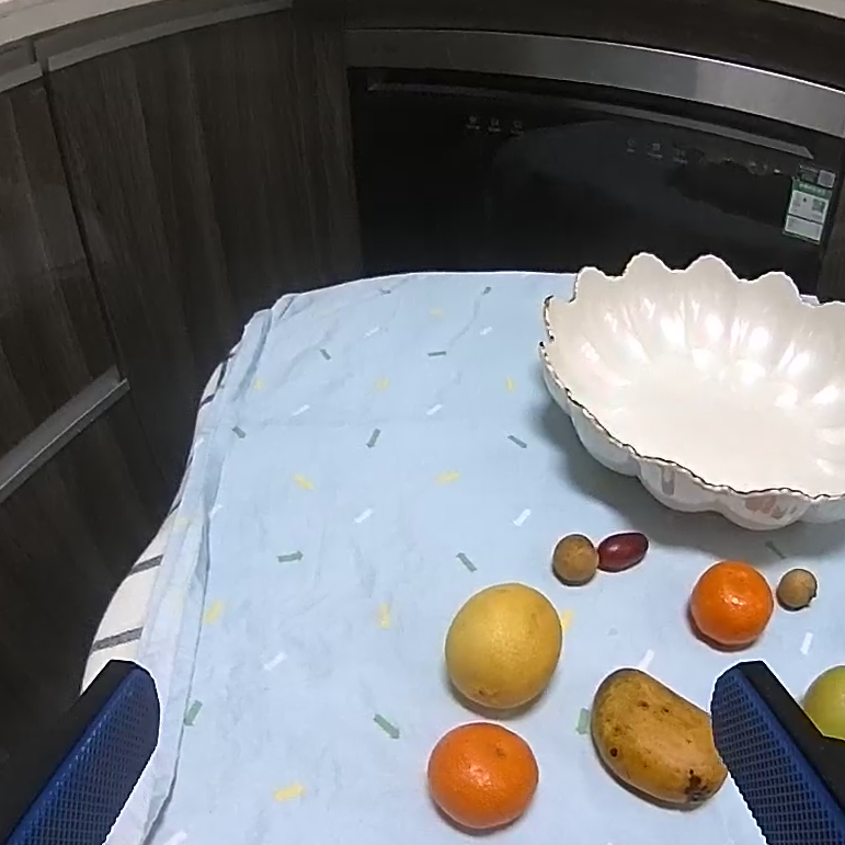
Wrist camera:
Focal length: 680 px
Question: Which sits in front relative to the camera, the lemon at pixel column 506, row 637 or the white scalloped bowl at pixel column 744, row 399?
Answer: Should be the lemon.

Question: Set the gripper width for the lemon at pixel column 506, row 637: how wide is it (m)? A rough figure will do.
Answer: It measures about 0.05 m.

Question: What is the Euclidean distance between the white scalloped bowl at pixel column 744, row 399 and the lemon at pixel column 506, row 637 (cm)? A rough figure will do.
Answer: Looks like 31 cm.

